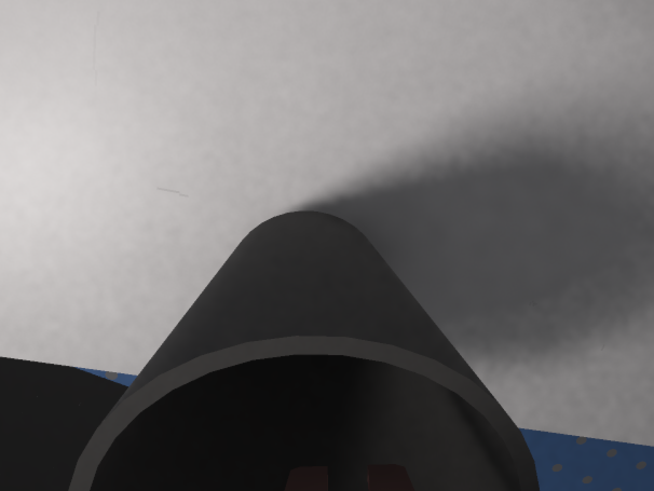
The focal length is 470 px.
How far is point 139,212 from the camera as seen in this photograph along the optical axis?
0.155 m

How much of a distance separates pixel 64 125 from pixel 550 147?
0.153 metres

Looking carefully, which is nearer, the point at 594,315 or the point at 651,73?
the point at 651,73

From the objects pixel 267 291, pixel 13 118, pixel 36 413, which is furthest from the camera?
pixel 36 413

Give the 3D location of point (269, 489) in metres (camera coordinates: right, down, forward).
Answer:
(-0.015, 0.063, 0.123)

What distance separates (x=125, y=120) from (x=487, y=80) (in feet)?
0.364

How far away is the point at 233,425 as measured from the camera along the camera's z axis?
133 millimetres

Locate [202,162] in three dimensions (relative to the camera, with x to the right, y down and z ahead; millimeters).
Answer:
(-39, -26, 150)

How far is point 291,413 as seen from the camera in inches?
5.76

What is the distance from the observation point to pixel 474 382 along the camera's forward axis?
0.229 feet

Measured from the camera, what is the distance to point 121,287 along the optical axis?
16.4cm

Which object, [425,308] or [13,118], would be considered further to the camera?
[425,308]

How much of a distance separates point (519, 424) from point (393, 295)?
13.8 cm

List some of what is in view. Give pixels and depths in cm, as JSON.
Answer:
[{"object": "cup", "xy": [304, 397], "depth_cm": 15.3}]

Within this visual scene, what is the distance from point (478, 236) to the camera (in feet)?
0.537

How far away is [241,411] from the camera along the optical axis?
13.8cm

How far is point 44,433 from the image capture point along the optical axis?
1301mm

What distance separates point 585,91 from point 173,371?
0.146 m
